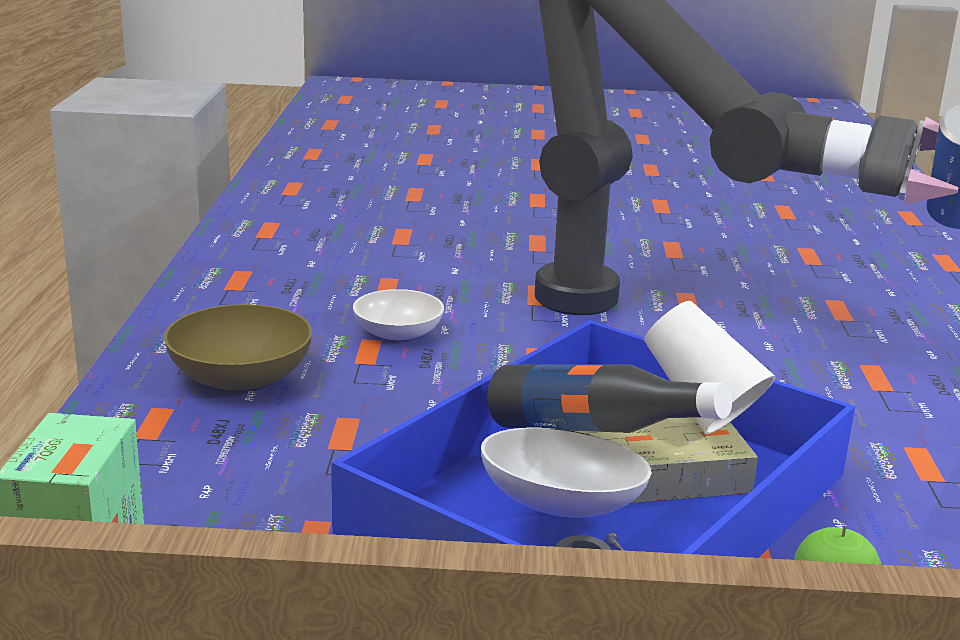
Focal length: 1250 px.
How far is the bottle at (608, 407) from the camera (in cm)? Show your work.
Physical size ≈ 5.8 cm
Endpoints: (608, 431), (610, 365)
Size in pixels = √((610 − 608)² + (431 − 365)²) = 66 px
Distance = focal length × physical size ÷ size in pixels = 1250 × 5.8 ÷ 66 = 109.8 cm
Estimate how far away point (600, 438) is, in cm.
112.5
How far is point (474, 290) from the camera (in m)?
1.610
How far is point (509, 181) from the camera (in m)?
2.039
